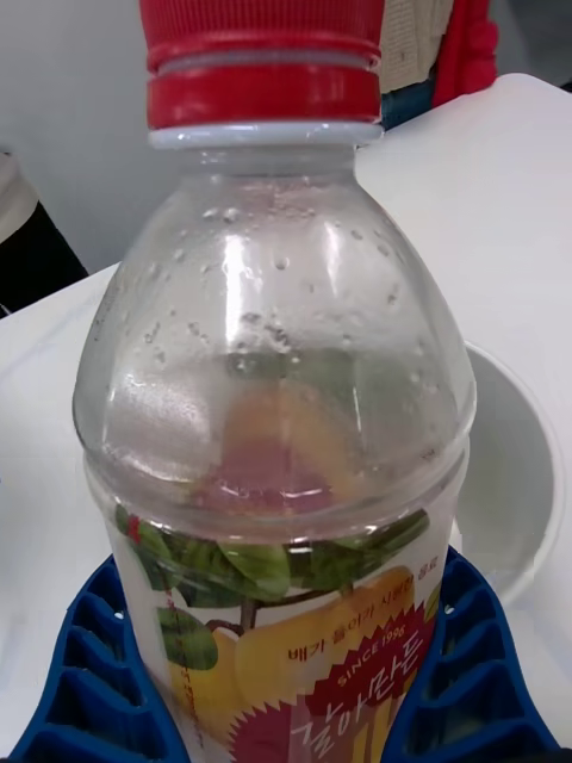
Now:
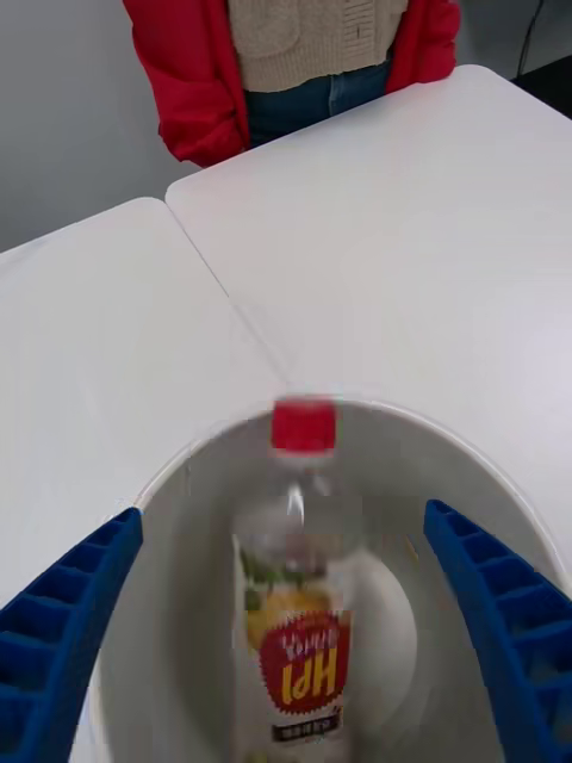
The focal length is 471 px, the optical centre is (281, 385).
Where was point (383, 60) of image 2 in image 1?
[426, 78]
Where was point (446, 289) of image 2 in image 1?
[487, 269]
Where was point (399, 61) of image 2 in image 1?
[443, 77]
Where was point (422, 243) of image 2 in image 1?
[465, 232]
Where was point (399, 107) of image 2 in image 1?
[445, 117]
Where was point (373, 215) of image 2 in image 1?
[421, 211]
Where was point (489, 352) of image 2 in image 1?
[526, 319]
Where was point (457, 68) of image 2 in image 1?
[499, 77]
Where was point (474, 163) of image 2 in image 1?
[515, 160]
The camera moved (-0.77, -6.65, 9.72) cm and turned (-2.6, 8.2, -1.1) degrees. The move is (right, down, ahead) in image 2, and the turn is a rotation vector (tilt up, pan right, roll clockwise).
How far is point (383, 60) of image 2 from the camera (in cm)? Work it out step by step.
In image 1: (426, 78)
Lens distortion: too large to triangulate
Depth: about 69.2 cm
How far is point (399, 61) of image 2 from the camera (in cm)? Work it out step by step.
In image 1: (443, 77)
Lens distortion: too large to triangulate
Depth: about 73.3 cm
